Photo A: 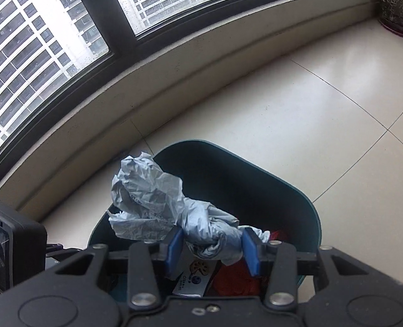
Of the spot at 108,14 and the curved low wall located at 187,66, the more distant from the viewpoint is the curved low wall located at 187,66.
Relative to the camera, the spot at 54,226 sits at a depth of 74.4 centimeters.
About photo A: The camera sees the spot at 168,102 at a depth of 73.5 centimeters.
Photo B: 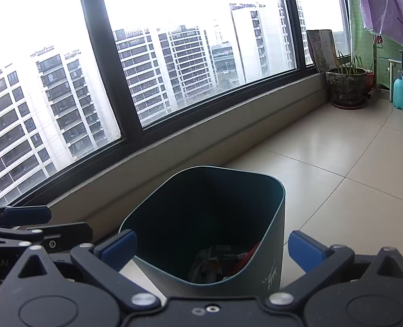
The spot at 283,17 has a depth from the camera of 113.1 centimeters.
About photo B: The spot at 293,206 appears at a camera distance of 71.1 centimeters.
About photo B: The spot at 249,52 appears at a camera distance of 108.8 centimeters.
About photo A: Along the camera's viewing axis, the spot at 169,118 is 78.2 centimeters out.
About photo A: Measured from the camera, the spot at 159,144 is 76.9 centimeters away.
